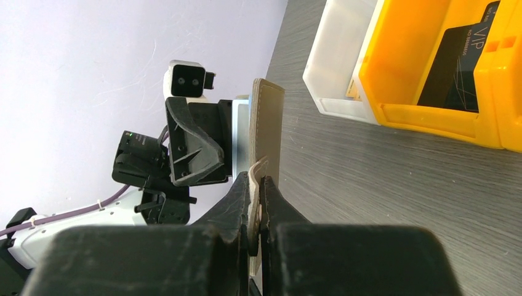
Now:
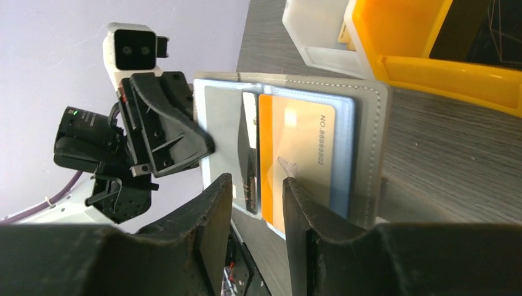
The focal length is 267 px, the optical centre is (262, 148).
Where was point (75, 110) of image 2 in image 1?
[130, 133]
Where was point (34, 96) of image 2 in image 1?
[75, 129]
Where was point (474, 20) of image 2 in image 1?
[446, 82]
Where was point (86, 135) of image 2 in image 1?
[139, 152]
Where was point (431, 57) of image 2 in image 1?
[418, 104]
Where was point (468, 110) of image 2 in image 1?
[448, 145]
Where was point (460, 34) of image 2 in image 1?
[437, 91]
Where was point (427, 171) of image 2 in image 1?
[420, 194]
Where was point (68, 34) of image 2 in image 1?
[114, 80]
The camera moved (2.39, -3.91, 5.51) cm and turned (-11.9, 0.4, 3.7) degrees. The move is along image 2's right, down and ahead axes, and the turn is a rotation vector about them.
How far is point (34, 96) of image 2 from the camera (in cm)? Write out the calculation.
Same point in image 1: (75, 129)
Lens distortion: small
Corrected for the turn = (75, 129) rotated by (11.9, -0.4, -3.7) degrees = (63, 84)
Shift in x = 63 - 34 = 29 px
Pixels from centre = 63 - 262 = -199 px
Depth = (focal length · move right - pixels from centre · move ahead) / shift = (267 · 2.39 - (-199) · 5.51) / 29 = (638.13 - (-1096.49)) / 29 = 1734.62 / 29 = 59.8 cm
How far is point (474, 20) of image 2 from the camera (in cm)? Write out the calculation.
Same point in image 1: (446, 82)
Lens distortion: small
Corrected for the turn = (446, 82) rotated by (11.9, -0.4, -3.7) degrees = (452, 6)
Shift in x = 452 - 474 = -22 px
Pixels from centre = 452 - 262 = 190 px
Depth = (focal length · move right - pixels from centre · move ahead) / shift = (267 · 2.39 - 190 · 5.51) / (-22) = (638.13 - 1046.9) / (-22) = -408.77 / (-22) = 18.6 cm
